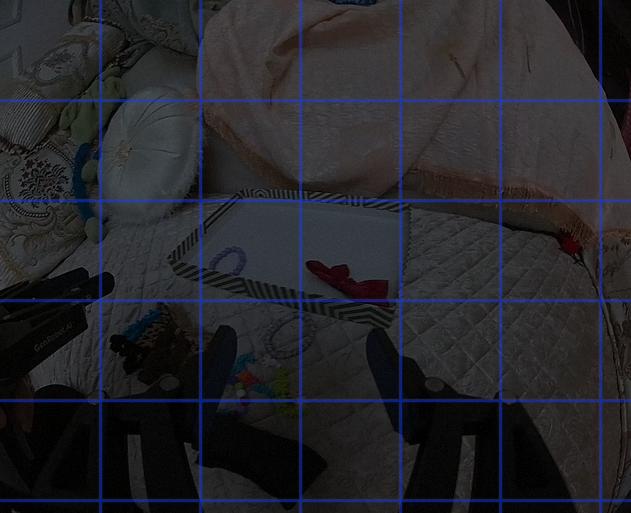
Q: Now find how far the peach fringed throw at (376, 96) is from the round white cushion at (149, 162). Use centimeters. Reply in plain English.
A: Straight-line distance, the round white cushion at (149, 162) to the peach fringed throw at (376, 96): 49.0 cm.
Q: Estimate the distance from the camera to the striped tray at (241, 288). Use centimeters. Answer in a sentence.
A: From the look of it, the striped tray at (241, 288) is 32.9 cm from the camera.
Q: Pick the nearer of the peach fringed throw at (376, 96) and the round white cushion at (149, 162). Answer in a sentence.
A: Of the peach fringed throw at (376, 96) and the round white cushion at (149, 162), the lower depth value goes to the peach fringed throw.
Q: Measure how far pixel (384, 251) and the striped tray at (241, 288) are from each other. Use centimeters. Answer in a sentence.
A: As the crow flies, pixel (384, 251) to the striped tray at (241, 288) is 20.7 cm.
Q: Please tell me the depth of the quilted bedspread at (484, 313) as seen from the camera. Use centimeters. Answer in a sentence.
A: From the viewpoint of this photo, the quilted bedspread at (484, 313) is 27.4 cm away.
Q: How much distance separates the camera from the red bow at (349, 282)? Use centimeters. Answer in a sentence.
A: The photo places the red bow at (349, 282) at a depth of 31.2 cm.
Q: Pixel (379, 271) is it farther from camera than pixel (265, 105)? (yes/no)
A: No.
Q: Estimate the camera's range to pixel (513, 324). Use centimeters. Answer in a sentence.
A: The range from the camera to pixel (513, 324) is 25.3 cm.
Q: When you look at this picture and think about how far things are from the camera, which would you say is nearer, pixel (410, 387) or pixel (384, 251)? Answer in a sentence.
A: Of pixel (410, 387) and pixel (384, 251), nearest the camera position is pixel (410, 387).
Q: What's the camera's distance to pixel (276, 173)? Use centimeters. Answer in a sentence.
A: Pixel (276, 173) lies at roughly 54.6 cm from the camera.
